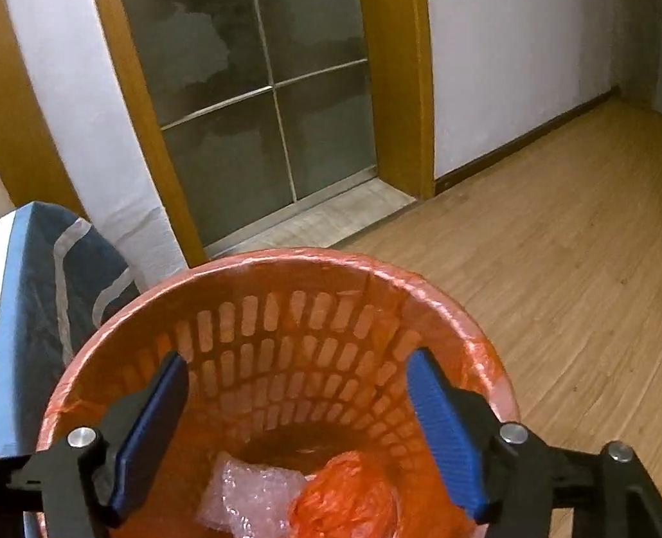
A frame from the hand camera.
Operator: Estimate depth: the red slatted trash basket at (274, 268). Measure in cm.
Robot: About 28.7 cm.
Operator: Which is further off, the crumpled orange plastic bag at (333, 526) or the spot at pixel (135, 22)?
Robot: The spot at pixel (135, 22).
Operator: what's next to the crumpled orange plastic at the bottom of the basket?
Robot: a crumpled piece of clear plastic is next to it.
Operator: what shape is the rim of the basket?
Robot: round
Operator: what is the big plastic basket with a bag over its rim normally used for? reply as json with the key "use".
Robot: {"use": "holding trash"}
